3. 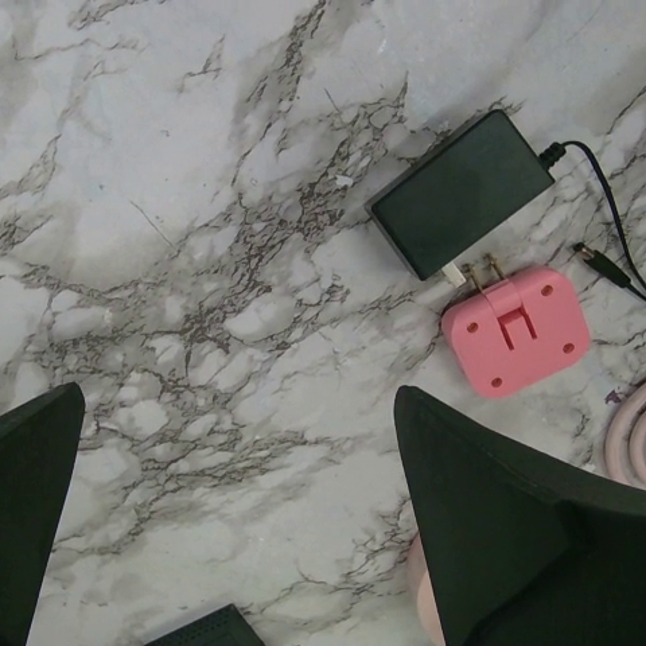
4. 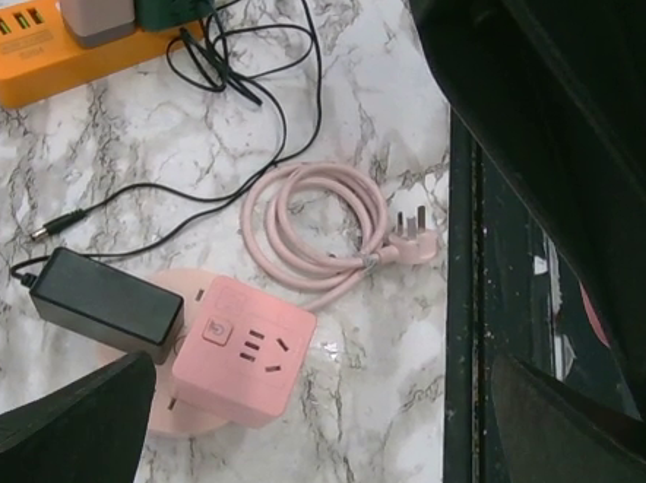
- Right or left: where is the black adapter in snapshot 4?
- Left
